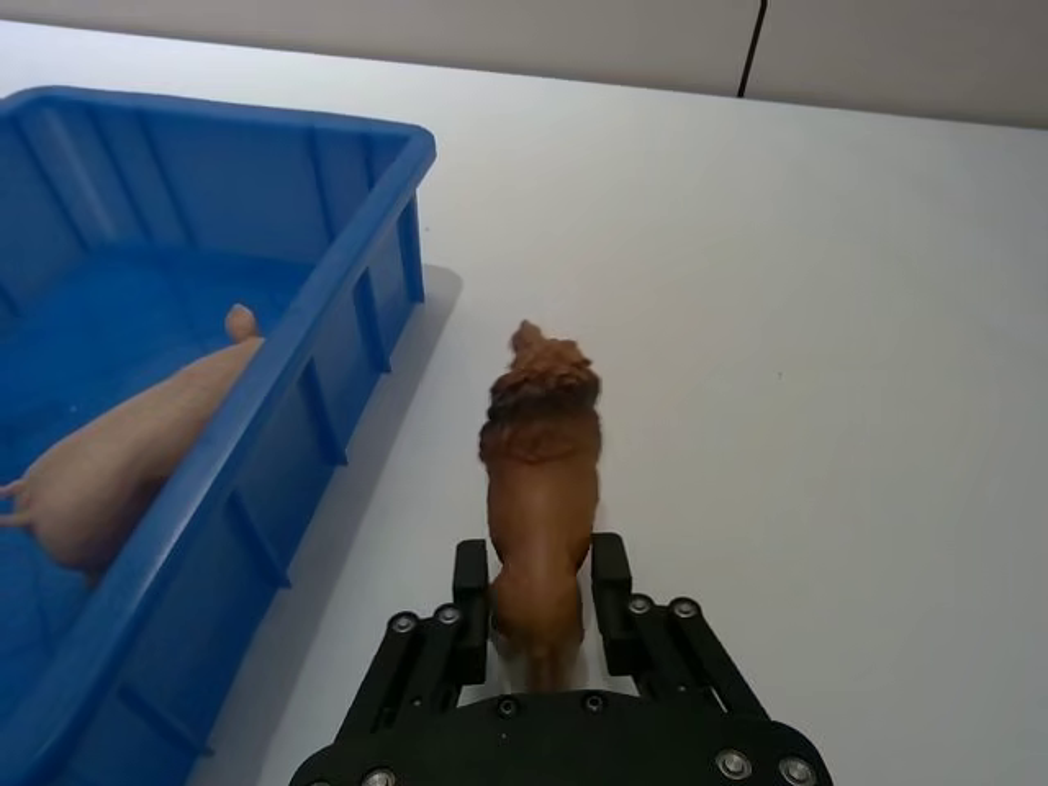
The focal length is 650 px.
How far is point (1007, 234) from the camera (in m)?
0.345
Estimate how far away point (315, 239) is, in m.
0.294
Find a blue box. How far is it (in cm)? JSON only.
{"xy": [336, 351], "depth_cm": 20.9}
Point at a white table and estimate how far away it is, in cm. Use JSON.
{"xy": [852, 295], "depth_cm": 30.9}
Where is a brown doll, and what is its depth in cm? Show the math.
Position in the image: (541, 467)
Endpoints: (486, 503), (596, 509)
Apparent size = sqrt((596 - 486)^2 + (509 - 503)^2) = 110 px
Real size ≈ 3.0 cm
Distance from the camera = focal length * real size / apparent size = 650 * 3.0 / 110 = 17.7 cm
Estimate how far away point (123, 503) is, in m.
0.166
